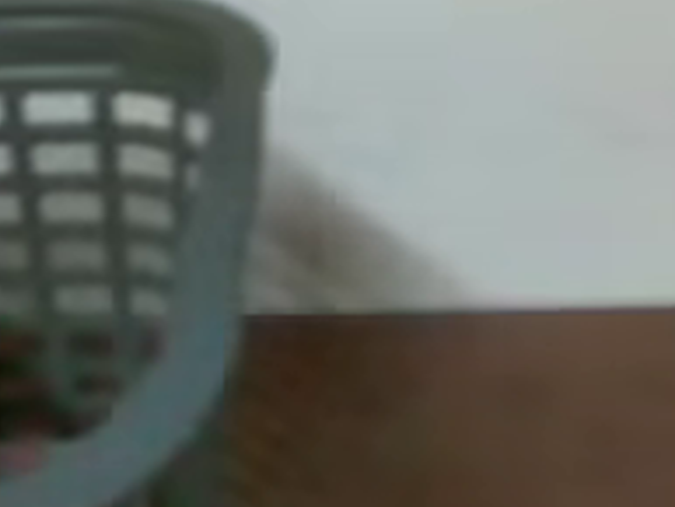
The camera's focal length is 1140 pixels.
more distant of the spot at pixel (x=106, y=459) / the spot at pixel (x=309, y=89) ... The spot at pixel (x=309, y=89)
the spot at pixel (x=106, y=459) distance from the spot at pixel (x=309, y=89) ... 17.9 in
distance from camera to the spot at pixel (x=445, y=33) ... 25.4 in
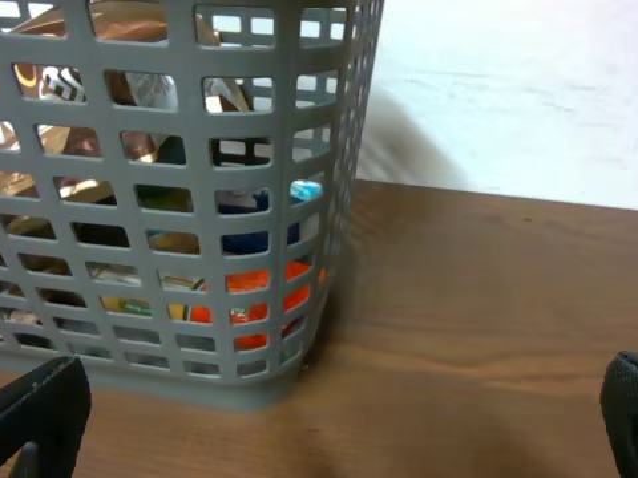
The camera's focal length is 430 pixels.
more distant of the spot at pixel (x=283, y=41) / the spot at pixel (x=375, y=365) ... The spot at pixel (x=375, y=365)
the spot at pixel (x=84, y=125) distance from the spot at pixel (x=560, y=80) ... 21.0 in
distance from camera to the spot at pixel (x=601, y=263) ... 17.6 in
